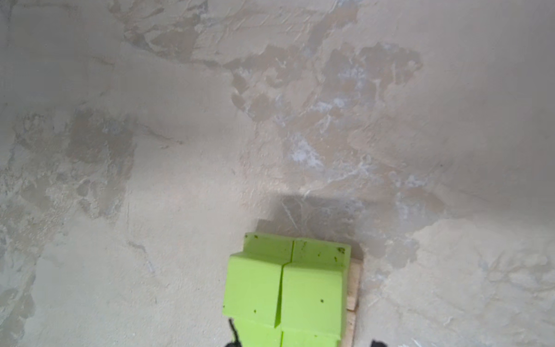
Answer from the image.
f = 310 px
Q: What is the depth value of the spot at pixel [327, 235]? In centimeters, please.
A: 19.3 centimetres.
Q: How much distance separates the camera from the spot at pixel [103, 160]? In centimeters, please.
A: 26.8 centimetres.
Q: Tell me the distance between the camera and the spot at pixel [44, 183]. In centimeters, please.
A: 28.9 centimetres.
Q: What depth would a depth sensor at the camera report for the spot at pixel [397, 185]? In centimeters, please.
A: 18.1 centimetres.
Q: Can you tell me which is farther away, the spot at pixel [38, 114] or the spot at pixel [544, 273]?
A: The spot at pixel [38, 114].
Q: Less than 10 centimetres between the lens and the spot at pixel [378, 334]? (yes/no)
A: No.
